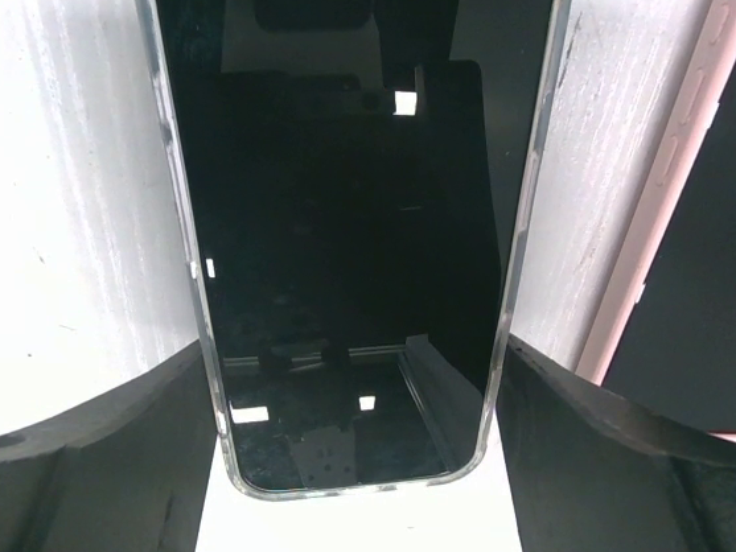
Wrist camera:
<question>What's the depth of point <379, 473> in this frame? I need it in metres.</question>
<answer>0.129 metres</answer>
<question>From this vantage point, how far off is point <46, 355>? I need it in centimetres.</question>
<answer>15.8 centimetres</answer>
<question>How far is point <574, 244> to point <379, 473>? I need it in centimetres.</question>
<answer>8.0 centimetres</answer>
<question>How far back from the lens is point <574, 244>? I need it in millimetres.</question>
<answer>142 millimetres</answer>
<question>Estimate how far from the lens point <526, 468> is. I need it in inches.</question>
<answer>2.9 inches</answer>
